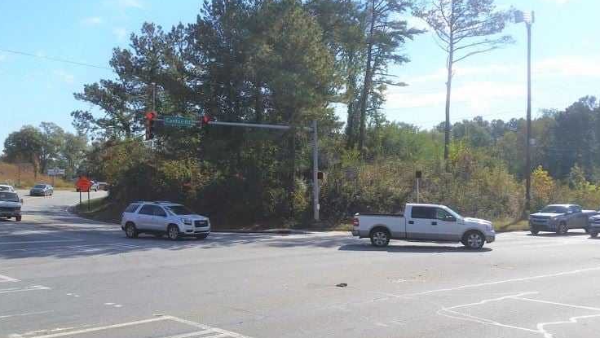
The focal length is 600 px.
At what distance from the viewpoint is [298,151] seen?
132ft

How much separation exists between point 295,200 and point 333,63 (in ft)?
29.5

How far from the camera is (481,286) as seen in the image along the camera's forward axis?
518 inches

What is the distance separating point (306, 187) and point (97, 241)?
16.7 meters

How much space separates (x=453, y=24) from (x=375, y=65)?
975 centimetres

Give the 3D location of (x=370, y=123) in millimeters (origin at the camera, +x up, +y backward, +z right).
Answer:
(4796, -63654, 7408)

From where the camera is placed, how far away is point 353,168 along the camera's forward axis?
4046 cm

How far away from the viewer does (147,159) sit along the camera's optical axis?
47.6m

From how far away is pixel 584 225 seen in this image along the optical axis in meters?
35.1

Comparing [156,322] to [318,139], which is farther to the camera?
[318,139]

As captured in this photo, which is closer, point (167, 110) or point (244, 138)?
point (244, 138)

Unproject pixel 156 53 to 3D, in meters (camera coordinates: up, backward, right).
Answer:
(10.48, -54.89, -13.03)

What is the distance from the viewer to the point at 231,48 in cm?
3983

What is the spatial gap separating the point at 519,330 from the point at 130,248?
16934 millimetres

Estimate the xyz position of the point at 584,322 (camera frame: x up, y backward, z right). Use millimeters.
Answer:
(-2379, -9305, 4387)

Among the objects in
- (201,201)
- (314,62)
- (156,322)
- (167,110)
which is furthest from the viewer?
(167,110)

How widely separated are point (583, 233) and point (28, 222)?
1337 inches

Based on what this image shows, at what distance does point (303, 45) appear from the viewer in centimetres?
3511

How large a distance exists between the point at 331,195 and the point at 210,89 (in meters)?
10.7

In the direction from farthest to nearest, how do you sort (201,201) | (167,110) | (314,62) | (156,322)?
1. (167,110)
2. (201,201)
3. (314,62)
4. (156,322)

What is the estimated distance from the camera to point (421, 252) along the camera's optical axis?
70.1ft

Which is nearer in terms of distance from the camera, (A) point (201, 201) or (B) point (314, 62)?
(B) point (314, 62)

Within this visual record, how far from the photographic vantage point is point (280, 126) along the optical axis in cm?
3203
